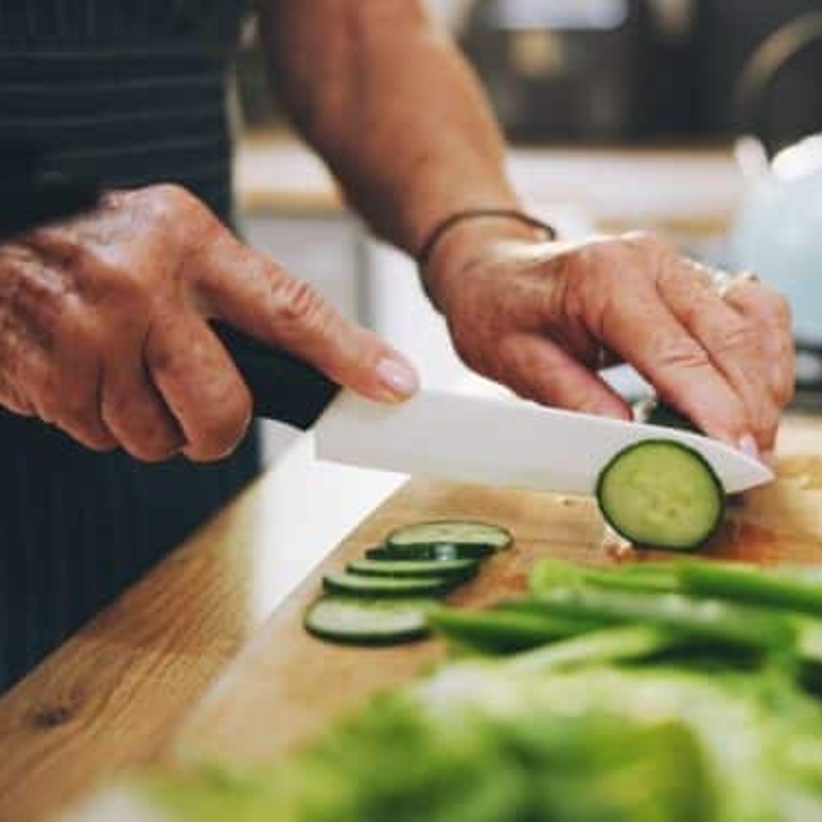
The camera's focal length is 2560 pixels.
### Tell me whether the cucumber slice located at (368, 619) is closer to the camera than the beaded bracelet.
Yes

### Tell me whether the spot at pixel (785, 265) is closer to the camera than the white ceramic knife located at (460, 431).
No

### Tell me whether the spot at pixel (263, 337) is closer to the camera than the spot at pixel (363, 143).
Yes

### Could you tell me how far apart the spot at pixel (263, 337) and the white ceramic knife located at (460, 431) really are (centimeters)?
9.4

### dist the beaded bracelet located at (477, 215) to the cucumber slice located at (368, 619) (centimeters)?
30.4

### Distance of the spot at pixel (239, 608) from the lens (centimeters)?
103.4

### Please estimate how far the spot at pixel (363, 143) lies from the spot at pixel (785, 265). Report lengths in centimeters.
32.7

